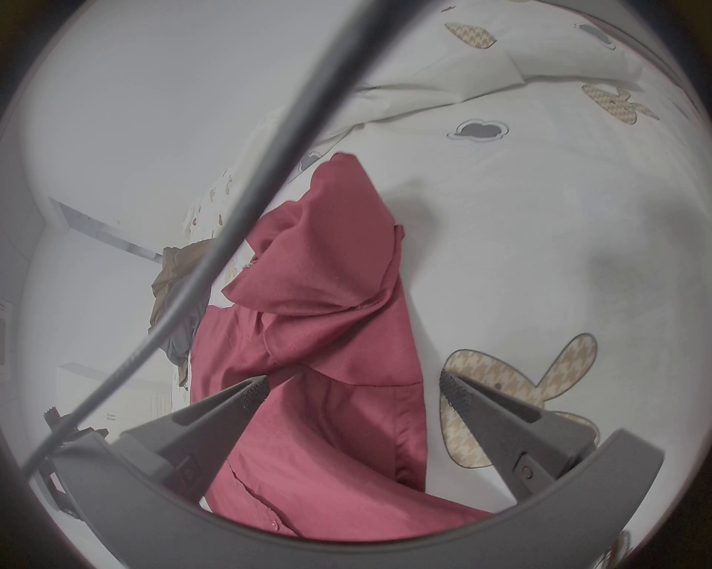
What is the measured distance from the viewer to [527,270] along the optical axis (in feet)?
0.242

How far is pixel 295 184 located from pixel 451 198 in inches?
10.10

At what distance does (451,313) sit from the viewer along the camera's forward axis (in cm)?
9.3

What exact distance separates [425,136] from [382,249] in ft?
0.401

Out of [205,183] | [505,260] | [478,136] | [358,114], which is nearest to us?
[505,260]

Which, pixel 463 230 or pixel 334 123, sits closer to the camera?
pixel 463 230

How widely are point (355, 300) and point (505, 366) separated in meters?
0.082

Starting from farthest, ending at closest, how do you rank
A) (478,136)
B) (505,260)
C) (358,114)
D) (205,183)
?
1. (205,183)
2. (358,114)
3. (478,136)
4. (505,260)

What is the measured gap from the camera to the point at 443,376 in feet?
0.276

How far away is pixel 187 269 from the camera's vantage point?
17.71 inches

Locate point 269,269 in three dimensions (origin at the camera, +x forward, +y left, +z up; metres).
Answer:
(0.095, 0.045, 0.008)

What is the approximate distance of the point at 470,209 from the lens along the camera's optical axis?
100 mm

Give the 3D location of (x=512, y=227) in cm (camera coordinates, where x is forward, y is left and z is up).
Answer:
(8.2, -8.4, 3.1)

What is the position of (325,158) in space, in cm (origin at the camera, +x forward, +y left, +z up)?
(25.0, 4.5, 18.7)

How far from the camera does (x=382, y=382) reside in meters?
0.096

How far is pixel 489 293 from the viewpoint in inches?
3.29

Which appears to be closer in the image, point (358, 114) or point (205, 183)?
point (358, 114)

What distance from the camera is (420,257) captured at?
113 mm

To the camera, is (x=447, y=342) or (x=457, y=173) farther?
(x=457, y=173)

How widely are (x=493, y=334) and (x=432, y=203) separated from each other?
8.8 centimetres

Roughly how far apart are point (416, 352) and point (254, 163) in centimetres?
42.7

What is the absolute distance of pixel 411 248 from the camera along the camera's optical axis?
11.8cm

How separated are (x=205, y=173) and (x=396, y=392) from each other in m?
1.291
